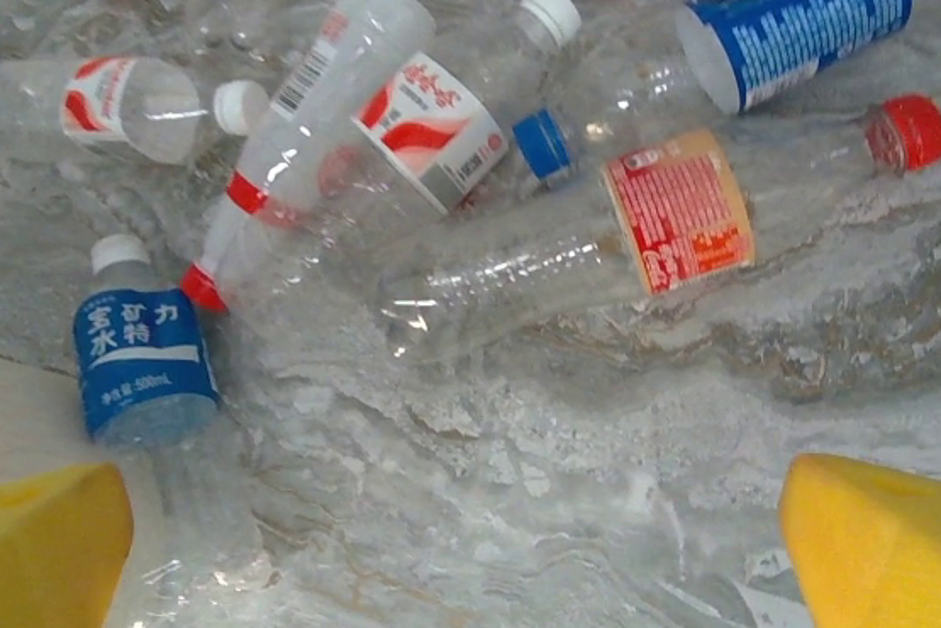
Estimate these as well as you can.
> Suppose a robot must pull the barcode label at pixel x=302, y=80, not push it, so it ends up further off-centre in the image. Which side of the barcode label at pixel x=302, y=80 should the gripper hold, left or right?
Left
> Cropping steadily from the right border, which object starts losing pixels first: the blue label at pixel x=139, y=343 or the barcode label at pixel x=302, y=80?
The barcode label
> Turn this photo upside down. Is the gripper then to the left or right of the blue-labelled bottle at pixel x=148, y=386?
Left
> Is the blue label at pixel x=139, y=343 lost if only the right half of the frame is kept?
Yes
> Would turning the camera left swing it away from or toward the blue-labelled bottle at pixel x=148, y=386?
Toward
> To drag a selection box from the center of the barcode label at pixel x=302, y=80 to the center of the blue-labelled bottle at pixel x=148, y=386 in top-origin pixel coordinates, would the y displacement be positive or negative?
Positive
